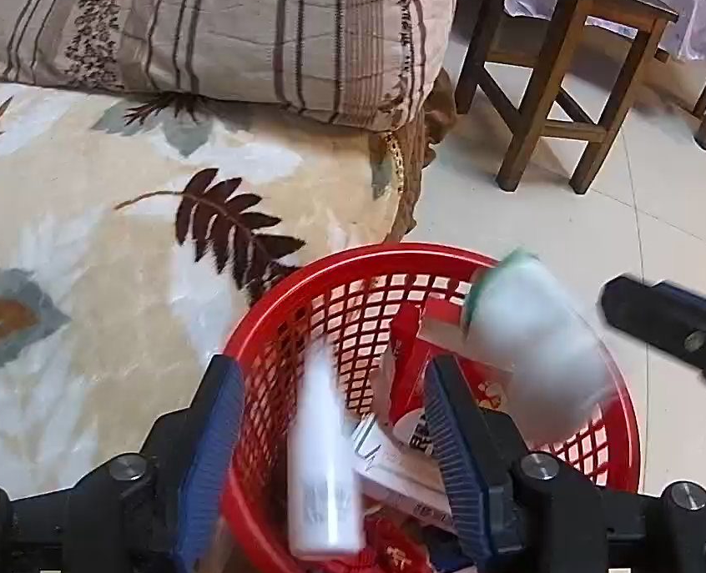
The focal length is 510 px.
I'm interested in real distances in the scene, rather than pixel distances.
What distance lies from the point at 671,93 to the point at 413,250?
6.599 feet

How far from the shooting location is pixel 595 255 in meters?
0.980

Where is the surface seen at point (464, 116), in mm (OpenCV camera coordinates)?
(283, -423, 1220)

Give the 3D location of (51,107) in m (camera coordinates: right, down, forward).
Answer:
(-0.241, -0.138, 0.339)

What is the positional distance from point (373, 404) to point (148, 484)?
244 millimetres

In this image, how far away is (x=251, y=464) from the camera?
0.245 meters

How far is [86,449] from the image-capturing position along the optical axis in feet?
0.658

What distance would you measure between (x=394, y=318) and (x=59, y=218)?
0.689 feet

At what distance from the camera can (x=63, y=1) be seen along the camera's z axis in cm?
34.8

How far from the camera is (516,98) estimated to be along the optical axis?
1.109 metres

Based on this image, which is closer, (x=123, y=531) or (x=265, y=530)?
(x=123, y=531)

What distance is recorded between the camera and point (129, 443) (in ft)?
0.689

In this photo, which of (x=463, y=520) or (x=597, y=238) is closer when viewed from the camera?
(x=463, y=520)

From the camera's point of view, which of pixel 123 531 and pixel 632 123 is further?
pixel 632 123

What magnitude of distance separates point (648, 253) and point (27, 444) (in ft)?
3.852

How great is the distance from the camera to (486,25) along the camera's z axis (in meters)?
1.048

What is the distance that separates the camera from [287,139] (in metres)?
0.353

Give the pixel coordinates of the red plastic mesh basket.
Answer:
[613, 457]
